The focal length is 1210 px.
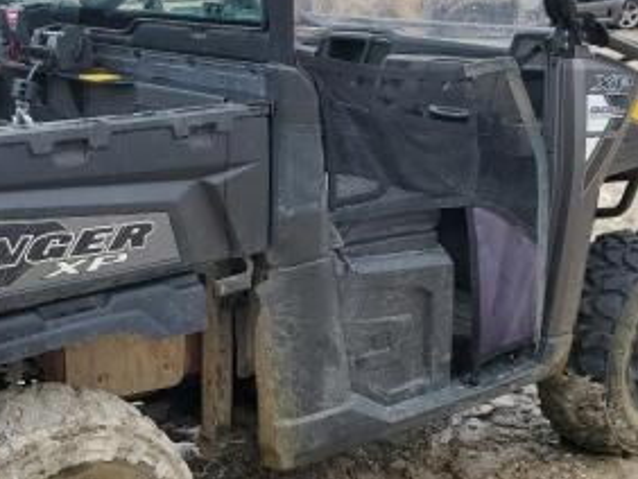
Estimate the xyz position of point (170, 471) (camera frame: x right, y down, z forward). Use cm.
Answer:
(-36, 56, 289)

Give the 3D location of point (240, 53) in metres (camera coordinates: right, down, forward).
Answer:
(-0.20, -0.47, 3.07)

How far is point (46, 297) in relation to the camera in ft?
8.71

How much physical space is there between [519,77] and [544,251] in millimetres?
546

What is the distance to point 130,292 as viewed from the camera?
284 centimetres

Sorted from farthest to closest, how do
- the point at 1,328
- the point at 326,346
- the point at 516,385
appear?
1. the point at 516,385
2. the point at 326,346
3. the point at 1,328

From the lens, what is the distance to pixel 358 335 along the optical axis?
3405 millimetres

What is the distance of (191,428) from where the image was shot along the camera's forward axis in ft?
11.3

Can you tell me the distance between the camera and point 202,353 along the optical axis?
128 inches

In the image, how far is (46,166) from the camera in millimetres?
2559

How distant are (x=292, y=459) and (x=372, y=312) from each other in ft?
1.57

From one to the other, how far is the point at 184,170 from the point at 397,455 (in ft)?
6.20

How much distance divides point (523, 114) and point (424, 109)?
11.7 inches

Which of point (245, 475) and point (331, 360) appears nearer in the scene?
point (331, 360)

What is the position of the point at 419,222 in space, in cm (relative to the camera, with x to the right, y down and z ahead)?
(30, -5, 368)

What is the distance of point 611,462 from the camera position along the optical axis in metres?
4.41

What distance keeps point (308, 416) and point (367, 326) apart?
33 centimetres

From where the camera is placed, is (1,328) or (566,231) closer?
(1,328)

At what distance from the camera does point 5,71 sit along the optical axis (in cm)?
376

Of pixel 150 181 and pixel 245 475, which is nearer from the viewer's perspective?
pixel 150 181

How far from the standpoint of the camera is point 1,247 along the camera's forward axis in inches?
99.3

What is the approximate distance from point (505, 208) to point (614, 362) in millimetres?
753

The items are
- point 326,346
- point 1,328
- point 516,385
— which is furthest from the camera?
point 516,385
